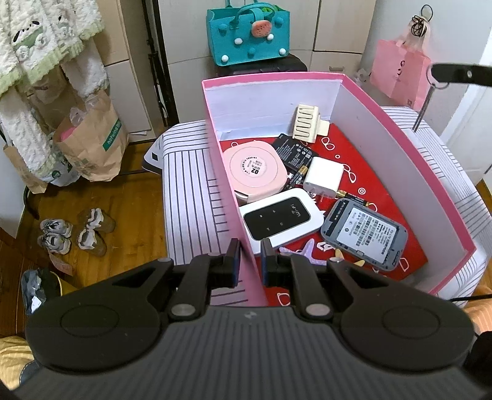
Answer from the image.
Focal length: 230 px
To drag the pink box at <400, 172> toward the centre of the photo, which way should it be pulled, right or left?
Left

Suppose a gust pushed the white Wi-Fi router at <281, 217> rightward in the camera's view. Would that bring it nearer to the grey router at <364, 235> side to side?
Yes

